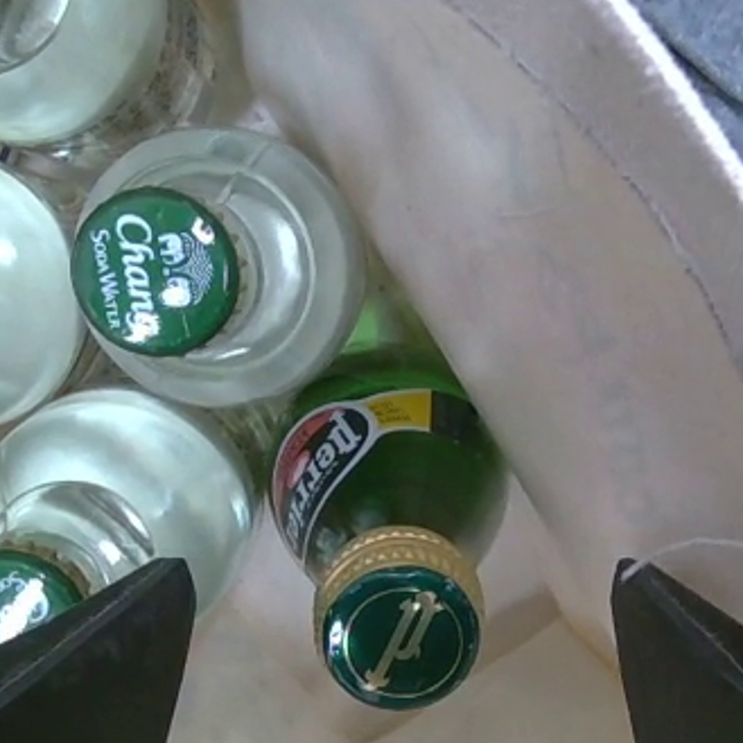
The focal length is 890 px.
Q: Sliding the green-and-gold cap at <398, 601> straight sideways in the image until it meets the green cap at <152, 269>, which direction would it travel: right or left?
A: Left.
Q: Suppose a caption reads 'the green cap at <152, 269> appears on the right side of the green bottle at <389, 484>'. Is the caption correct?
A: No.
